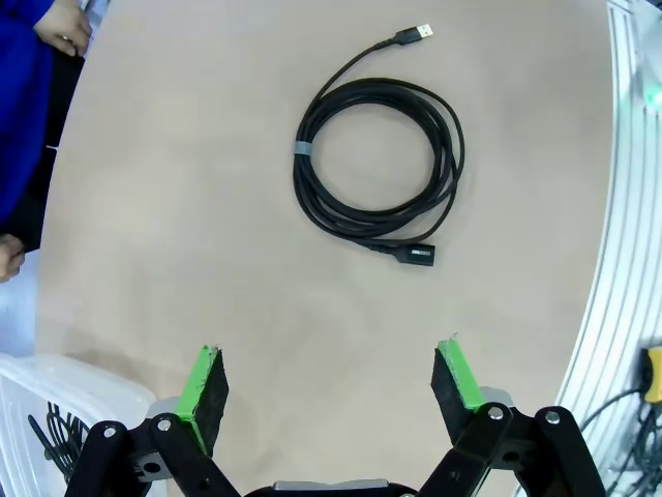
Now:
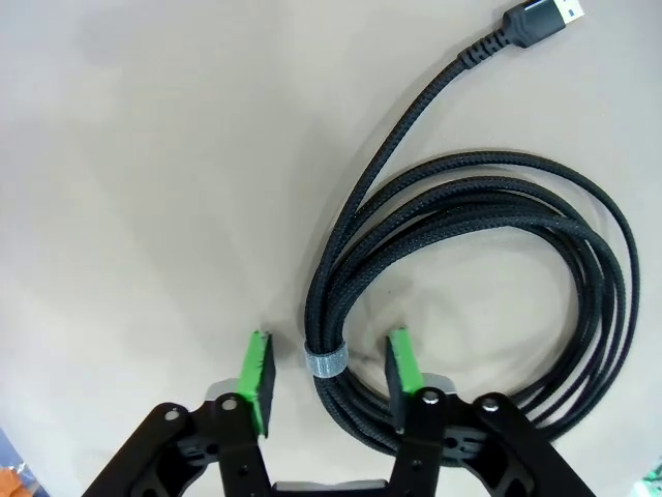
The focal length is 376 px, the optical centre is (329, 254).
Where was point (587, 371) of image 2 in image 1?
[446, 198]
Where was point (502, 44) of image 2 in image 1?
[392, 42]
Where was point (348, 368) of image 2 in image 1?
[310, 162]
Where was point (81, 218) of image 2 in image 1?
[212, 83]
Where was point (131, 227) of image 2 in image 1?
[235, 89]
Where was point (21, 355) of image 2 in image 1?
[120, 159]
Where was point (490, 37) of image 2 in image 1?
[388, 40]
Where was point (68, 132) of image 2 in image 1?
[222, 50]
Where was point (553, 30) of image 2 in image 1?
[416, 39]
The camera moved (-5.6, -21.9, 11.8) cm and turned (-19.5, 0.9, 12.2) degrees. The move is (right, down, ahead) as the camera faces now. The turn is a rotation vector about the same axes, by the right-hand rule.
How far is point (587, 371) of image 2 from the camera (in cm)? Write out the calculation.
Same point in image 1: (446, 198)
Lens distortion: too large to triangulate
Estimated depth ≈ 14.7 cm
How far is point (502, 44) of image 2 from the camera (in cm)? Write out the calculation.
Same point in image 1: (392, 42)
Lens distortion: too large to triangulate
Estimated depth ≈ 9.9 cm
